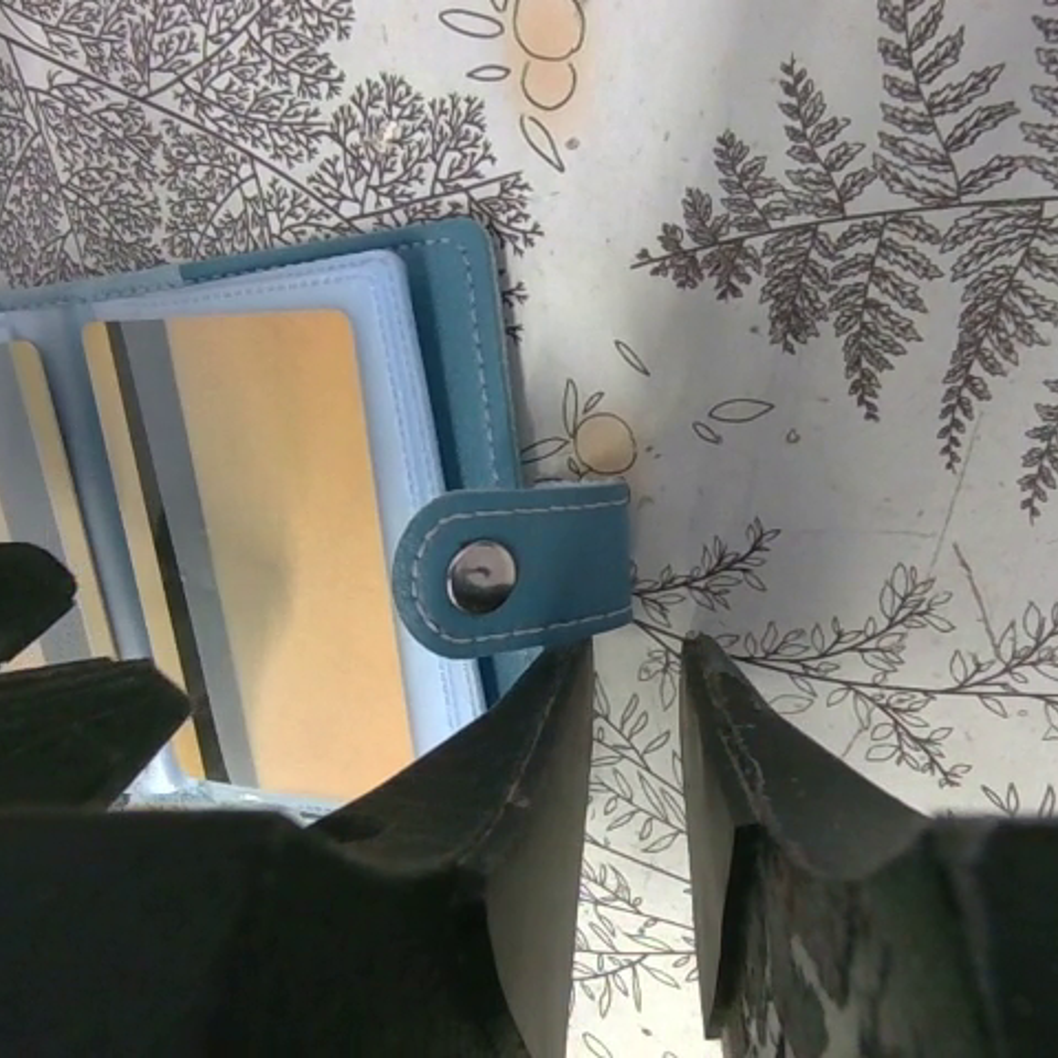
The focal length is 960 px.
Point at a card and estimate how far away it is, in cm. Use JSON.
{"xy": [230, 391], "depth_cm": 15.1}
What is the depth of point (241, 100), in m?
0.150
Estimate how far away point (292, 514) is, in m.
0.155
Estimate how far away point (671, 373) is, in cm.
14.0
